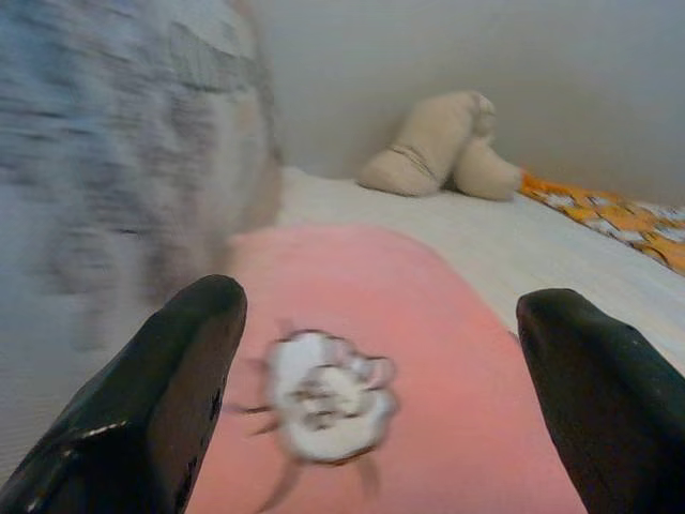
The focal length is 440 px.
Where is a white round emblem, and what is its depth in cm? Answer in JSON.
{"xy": [321, 394], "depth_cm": 23.4}
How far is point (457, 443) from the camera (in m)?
0.231
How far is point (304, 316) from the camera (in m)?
0.287
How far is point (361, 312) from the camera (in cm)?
30.6
